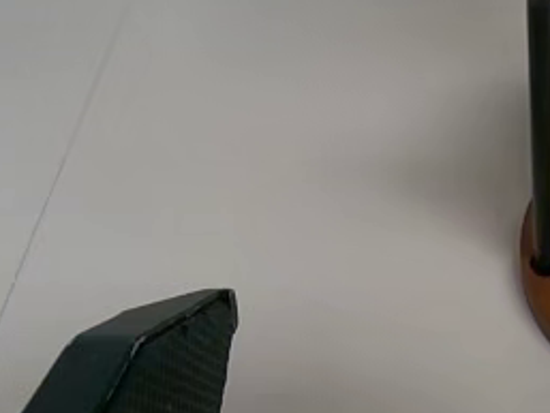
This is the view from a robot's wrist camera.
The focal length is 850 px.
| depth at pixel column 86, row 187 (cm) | 35 |
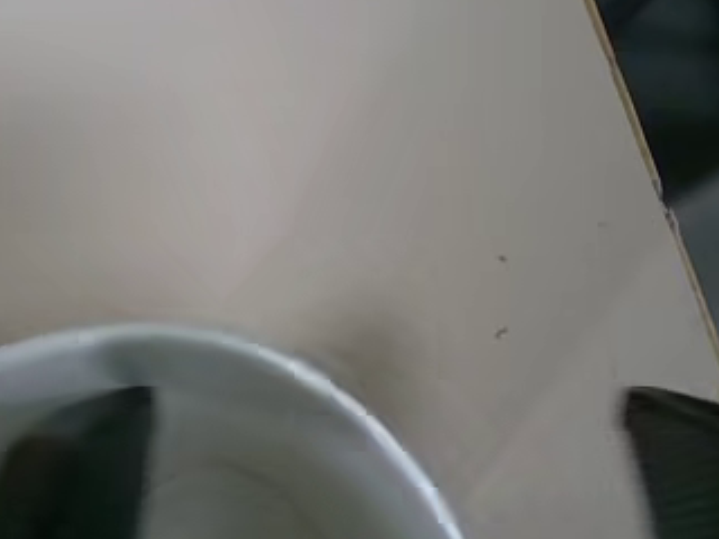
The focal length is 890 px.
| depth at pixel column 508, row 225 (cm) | 19 |
